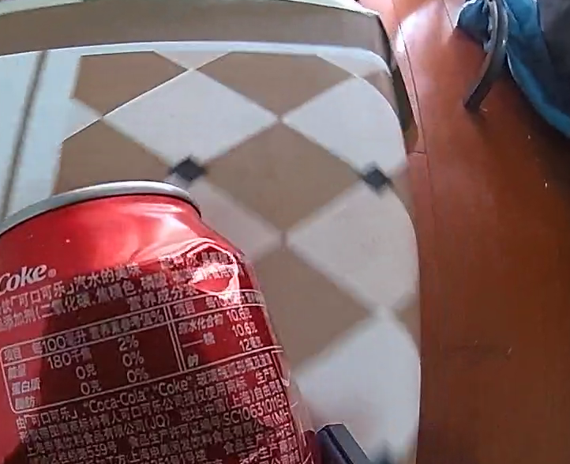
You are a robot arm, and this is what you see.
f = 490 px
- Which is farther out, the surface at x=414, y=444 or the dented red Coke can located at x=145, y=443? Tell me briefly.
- Probably the surface at x=414, y=444.
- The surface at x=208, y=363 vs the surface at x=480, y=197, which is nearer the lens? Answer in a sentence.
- Pretty sure it's the surface at x=208, y=363.
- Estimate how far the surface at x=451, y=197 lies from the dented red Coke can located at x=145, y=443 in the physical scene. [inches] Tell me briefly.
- Estimated: 29.6 inches.
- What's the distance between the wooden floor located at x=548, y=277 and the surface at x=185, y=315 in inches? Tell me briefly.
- Approximately 31.3 inches.
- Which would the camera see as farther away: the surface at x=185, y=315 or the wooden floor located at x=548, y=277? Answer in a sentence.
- The wooden floor located at x=548, y=277 is deeper.
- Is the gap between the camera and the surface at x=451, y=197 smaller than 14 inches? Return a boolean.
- False
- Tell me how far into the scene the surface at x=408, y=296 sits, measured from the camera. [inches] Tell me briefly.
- 8.1 inches, roughly.
